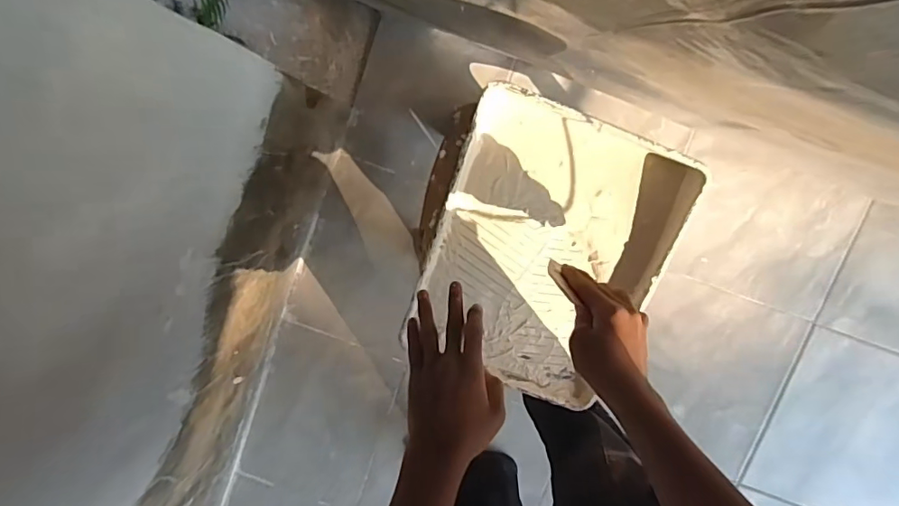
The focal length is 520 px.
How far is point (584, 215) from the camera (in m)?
0.619
